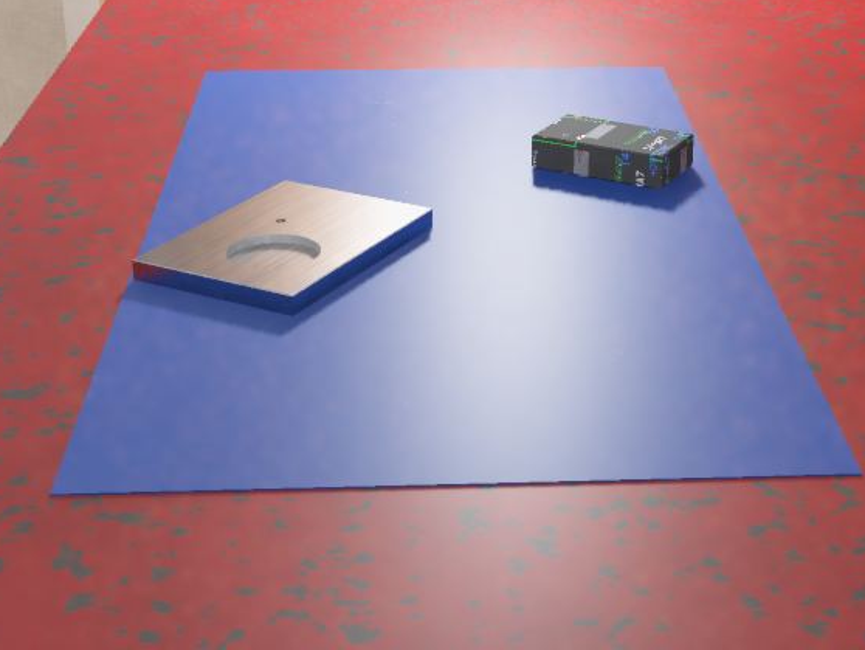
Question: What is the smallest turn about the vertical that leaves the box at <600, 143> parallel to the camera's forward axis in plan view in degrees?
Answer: 60

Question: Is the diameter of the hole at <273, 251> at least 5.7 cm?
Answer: No.

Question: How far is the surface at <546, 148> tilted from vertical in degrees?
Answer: 0

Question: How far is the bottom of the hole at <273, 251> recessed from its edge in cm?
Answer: 0.4

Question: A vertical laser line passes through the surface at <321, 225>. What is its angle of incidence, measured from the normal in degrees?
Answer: 0

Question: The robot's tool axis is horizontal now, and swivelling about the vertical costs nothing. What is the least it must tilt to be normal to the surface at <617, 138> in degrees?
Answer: 90

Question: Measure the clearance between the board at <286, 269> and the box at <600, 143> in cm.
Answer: 9.4

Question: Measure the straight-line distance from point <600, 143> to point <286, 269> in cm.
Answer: 19.6

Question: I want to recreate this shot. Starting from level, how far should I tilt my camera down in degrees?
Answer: 24

